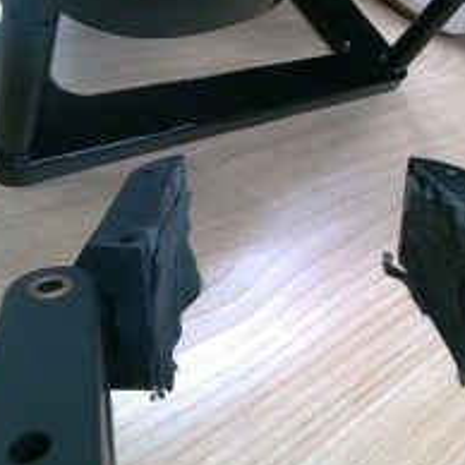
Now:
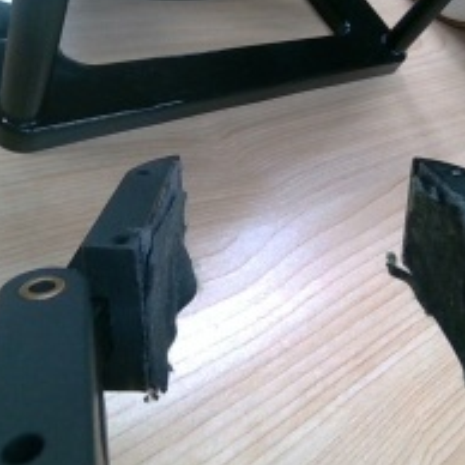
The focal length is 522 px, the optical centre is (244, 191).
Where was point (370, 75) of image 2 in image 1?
[370, 94]
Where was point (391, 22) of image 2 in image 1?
[391, 39]
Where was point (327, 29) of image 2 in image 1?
[326, 48]
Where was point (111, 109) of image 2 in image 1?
[105, 139]
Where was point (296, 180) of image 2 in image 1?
[294, 205]
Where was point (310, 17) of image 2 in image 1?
[310, 36]
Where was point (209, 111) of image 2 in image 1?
[206, 137]
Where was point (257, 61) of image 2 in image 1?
[255, 84]
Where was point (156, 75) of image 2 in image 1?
[152, 103]
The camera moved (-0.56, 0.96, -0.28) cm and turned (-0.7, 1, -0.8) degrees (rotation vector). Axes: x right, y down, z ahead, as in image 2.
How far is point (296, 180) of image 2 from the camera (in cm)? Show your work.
Same point in image 1: (294, 205)
Lens distortion: small
With the camera's turn undone = (294, 205) rotated by (0.7, -1, 0.8) degrees = (285, 199)
Parallax in y = 199 - 180 = 19 px
Pixels from centre = 199 - 191 = 8 px
Depth = (focal length × move down - pixels from centre × move ahead) / parallax = (522 × 0.96 - 8 × (-0.28)) / 19 = (501.12 - (-2.24)) / 19 = 503.36 / 19 = 26.5 cm
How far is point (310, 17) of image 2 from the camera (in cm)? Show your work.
Same point in image 1: (310, 36)
Lens distortion: small
With the camera's turn undone = (310, 36) rotated by (0.7, -1, 0.8) degrees = (303, 30)
Parallax in y = 30 - 17 = 13 px
Pixels from centre = 30 - 191 = -161 px
Depth = (focal length × move down - pixels from centre × move ahead) / parallax = (522 × 0.96 - (-161) × (-0.28)) / 13 = (501.12 - 45.08) / 13 = 456.04 / 13 = 35.1 cm
